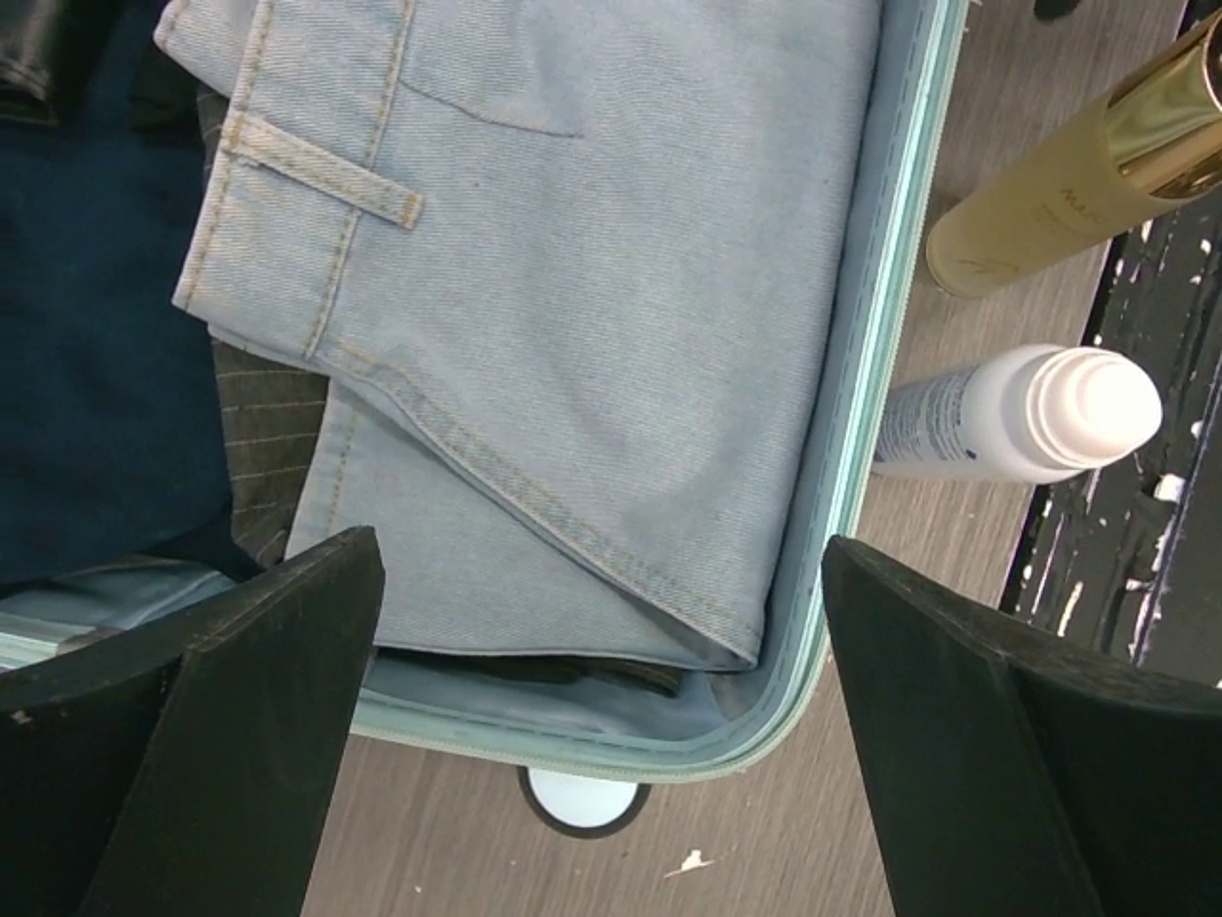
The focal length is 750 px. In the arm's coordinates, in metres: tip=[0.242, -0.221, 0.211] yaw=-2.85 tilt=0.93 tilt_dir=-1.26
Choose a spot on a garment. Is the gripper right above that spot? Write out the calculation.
Garment: pixel (545, 224)
Going straight down, the gripper lands at: (610, 527)
Offset right in the image ≈ -0.023 m
Offset up in the image ≈ 0.102 m
Image right, in the arm's axes = (cos(yaw), sin(yaw)) = (cos(-2.85), sin(-2.85)) = (-0.958, -0.287)
Image up, in the arm's axes = (-sin(yaw), cos(yaw)) = (0.287, -0.958)
Move = offset right × image right + offset up × image up = -0.023 × (-0.958, -0.287) + 0.102 × (0.287, -0.958) = (0.051, -0.091) m
Goal = tip + move = (0.242, -0.221) + (0.051, -0.091) = (0.293, -0.312) m
Distance to move = √(0.051² + (-0.091)²) = 0.104 m
Lined up (within 0.02 m)? 0.104 ≥ 0.02, so no
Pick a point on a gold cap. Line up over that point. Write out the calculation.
Gold cap: pixel (1165, 113)
Going straight down, the gripper lands at: (610, 527)
Offset right in the image ≈ 0.153 m
Offset up in the image ≈ 0.115 m
Image right, in the arm's axes = (cos(yaw), sin(yaw)) = (cos(-2.85), sin(-2.85)) = (-0.958, -0.287)
Image up, in the arm's axes = (-sin(yaw), cos(yaw)) = (0.287, -0.958)
Move = offset right × image right + offset up × image up = 0.153 × (-0.958, -0.287) + 0.115 × (0.287, -0.958) = (-0.114, -0.154) m
Goal = tip + move = (0.242, -0.221) + (-0.114, -0.154) = (0.128, -0.375) m
Distance to move = √((-0.114)² + (-0.154)²) = 0.192 m
Lined up to begin with (within 0.02 m)? 0.192 ≥ 0.02, so no
